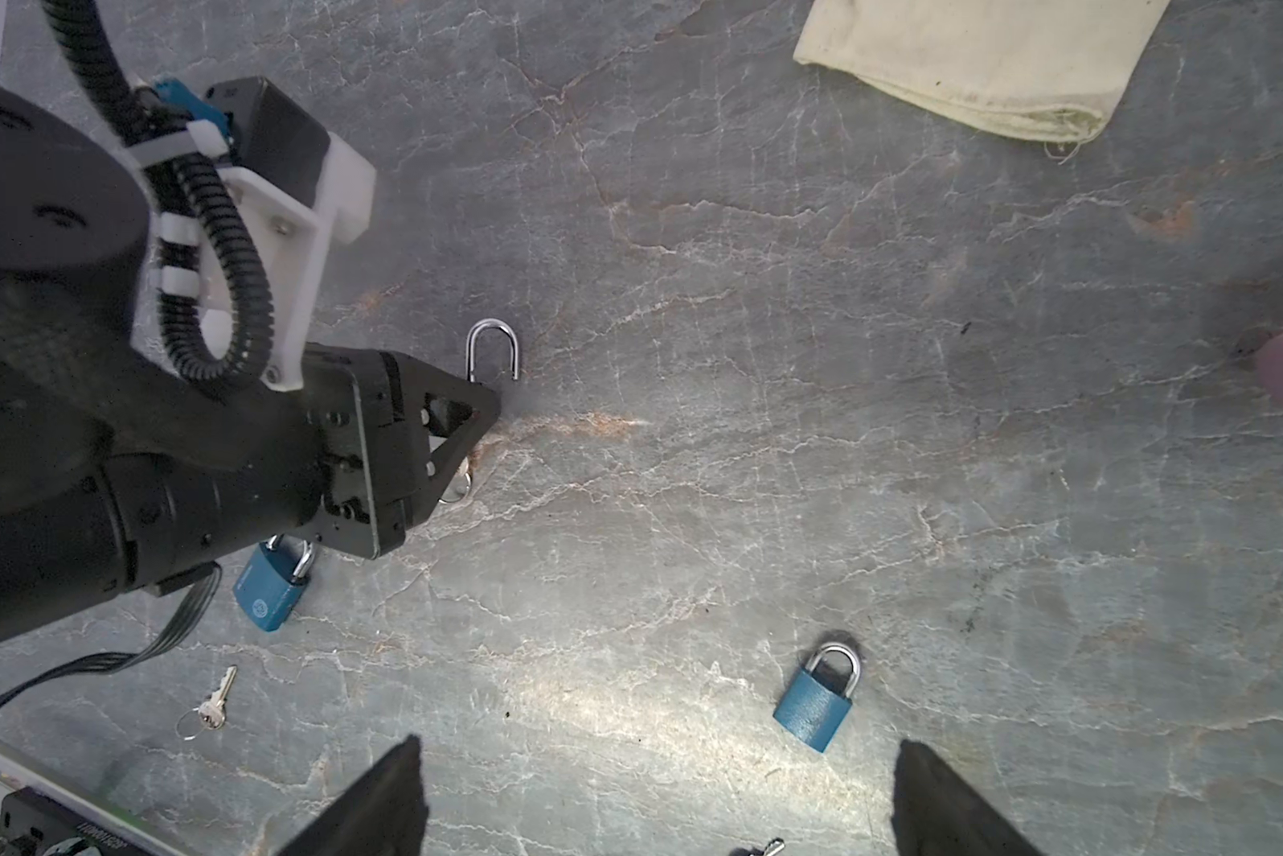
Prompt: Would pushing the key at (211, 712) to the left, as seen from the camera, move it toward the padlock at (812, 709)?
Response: no

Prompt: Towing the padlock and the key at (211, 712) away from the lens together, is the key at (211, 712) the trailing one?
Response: no

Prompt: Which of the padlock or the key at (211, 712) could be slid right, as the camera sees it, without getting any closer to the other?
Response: the padlock

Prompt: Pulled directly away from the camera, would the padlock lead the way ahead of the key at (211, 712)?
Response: no

